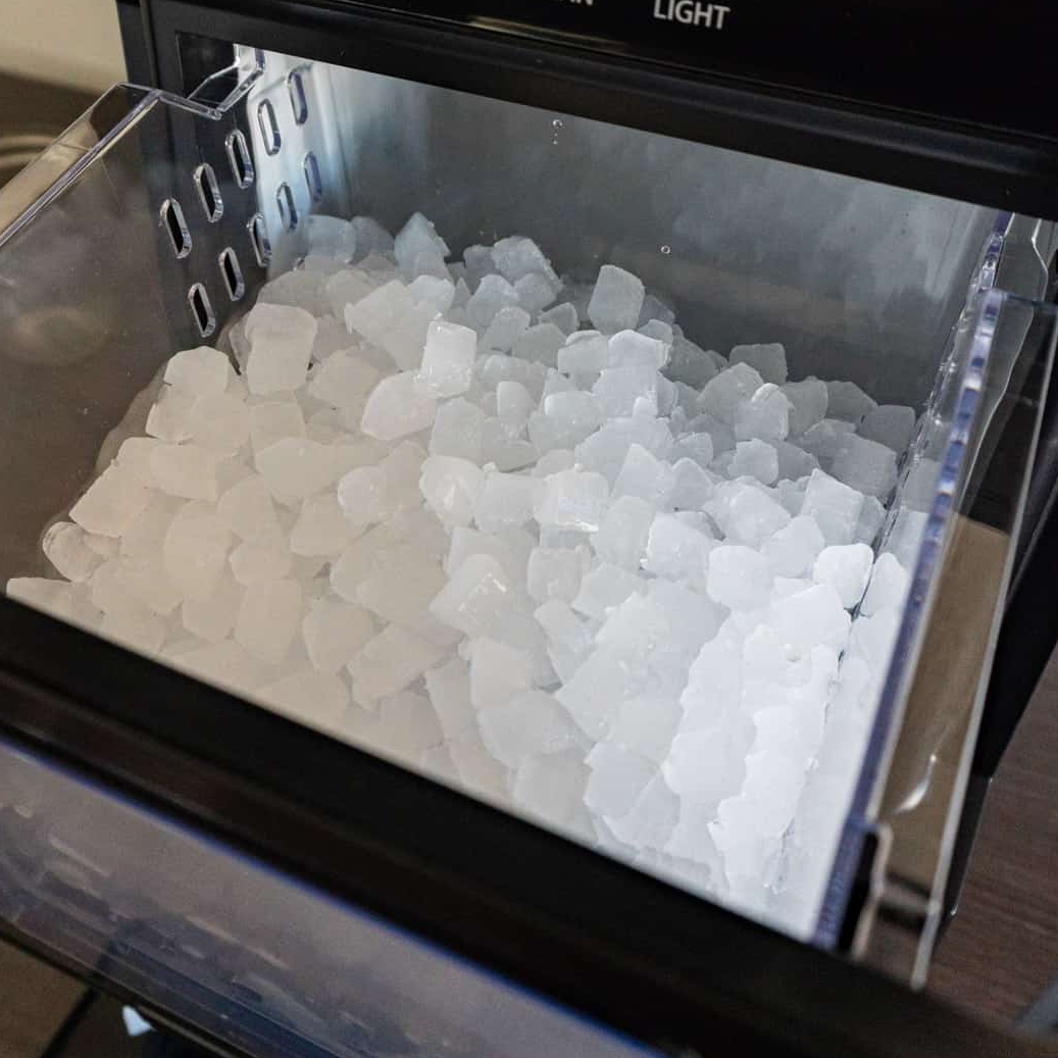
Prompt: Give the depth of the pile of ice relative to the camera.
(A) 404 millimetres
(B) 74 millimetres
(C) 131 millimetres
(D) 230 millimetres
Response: A

